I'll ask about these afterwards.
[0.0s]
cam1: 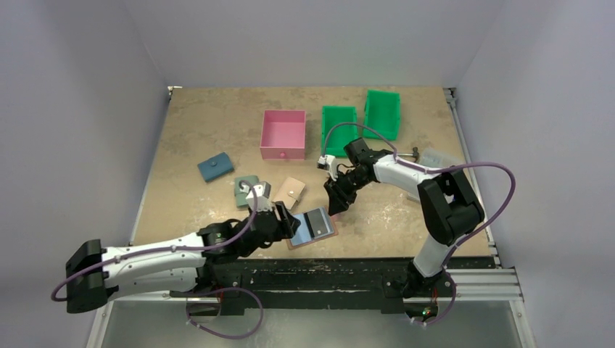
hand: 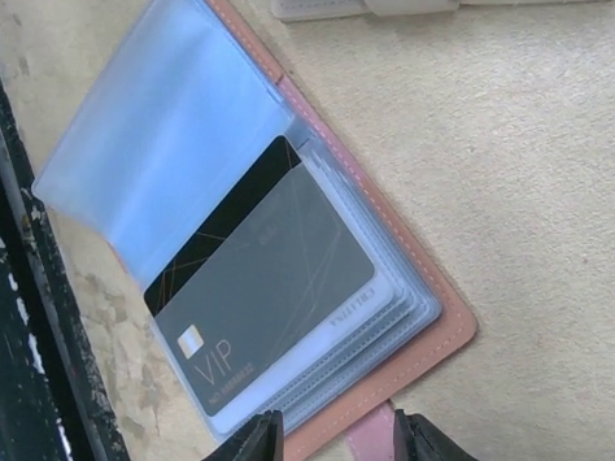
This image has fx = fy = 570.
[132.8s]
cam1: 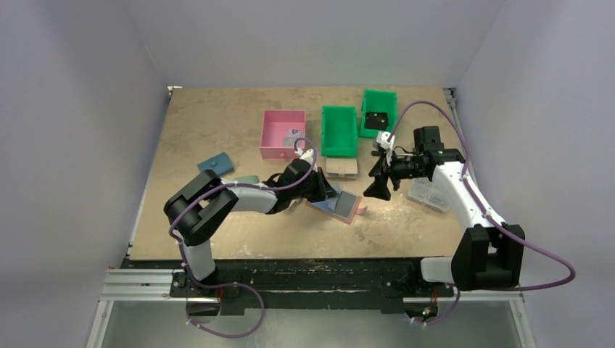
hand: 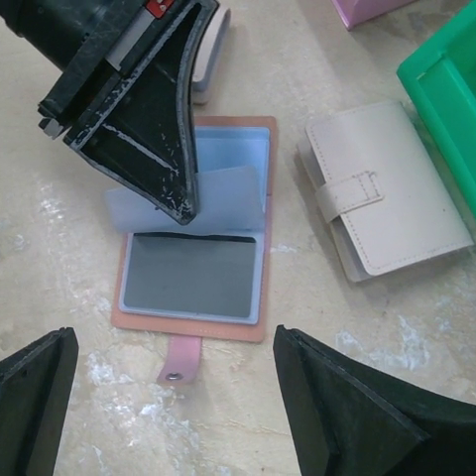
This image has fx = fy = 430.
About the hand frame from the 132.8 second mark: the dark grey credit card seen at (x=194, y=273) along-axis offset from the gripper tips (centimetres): 12.5
